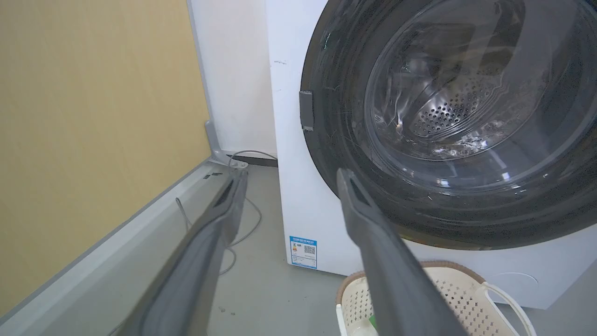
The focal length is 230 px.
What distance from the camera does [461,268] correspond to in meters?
0.448

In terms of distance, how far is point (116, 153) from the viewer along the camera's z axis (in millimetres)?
678

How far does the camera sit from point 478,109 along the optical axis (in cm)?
35.9

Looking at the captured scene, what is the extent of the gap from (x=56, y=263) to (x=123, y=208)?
213 millimetres

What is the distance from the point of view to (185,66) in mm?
877

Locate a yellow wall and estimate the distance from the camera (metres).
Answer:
(93, 116), 0.596 metres

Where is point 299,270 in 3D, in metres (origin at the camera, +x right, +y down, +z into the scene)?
(0.010, 0.307, 0.636)

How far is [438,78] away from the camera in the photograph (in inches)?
13.81

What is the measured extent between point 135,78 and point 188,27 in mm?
317

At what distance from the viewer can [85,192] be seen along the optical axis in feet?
1.992

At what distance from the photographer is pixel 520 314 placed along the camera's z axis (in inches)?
13.40

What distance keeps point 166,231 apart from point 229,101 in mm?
585

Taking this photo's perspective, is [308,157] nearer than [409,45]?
No

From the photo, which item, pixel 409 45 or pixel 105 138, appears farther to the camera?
pixel 105 138

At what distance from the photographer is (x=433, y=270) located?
0.459 meters

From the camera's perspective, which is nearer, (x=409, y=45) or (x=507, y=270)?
(x=409, y=45)

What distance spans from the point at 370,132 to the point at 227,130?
0.849 meters

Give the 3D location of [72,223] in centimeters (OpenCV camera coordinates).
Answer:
(-60.0, 16.8, 58.5)
